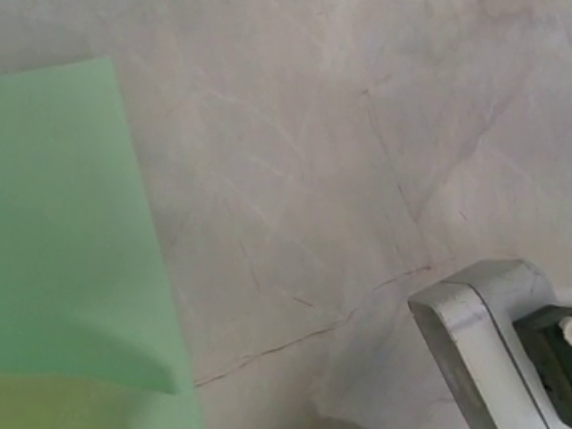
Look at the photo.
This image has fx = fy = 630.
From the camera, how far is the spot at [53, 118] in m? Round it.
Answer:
I'd say 0.11 m.
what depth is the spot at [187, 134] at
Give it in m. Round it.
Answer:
The depth is 0.13 m.
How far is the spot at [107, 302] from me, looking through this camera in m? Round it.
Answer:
The spot at [107, 302] sits about 0.12 m away.
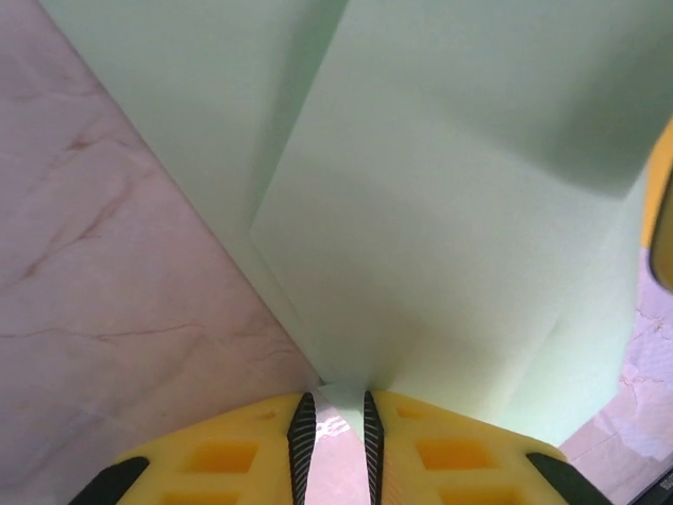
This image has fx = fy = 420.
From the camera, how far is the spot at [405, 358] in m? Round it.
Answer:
I'd say 0.10 m.
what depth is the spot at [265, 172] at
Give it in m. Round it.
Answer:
The depth is 0.07 m.
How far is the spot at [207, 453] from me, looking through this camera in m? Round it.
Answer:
The spot at [207, 453] sits about 0.07 m away.
